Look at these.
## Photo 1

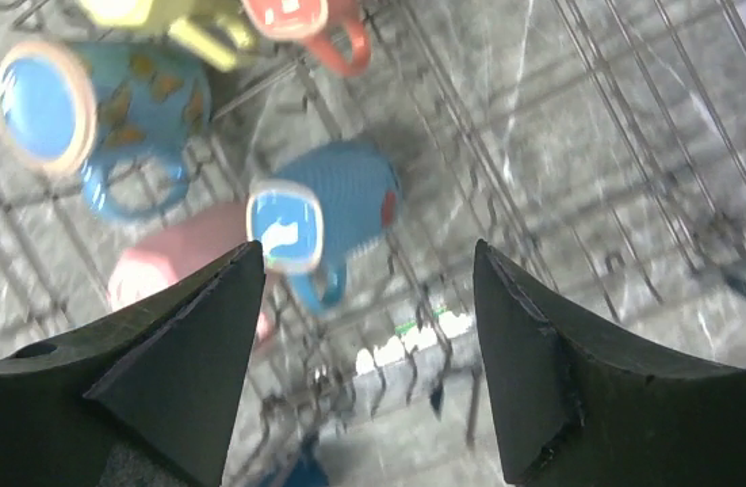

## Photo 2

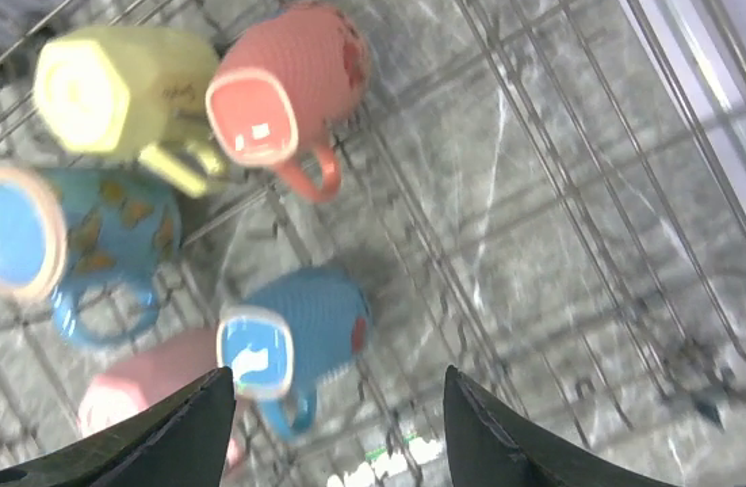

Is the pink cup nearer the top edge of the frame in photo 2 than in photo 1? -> No.
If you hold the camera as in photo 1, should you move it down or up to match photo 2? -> Up.
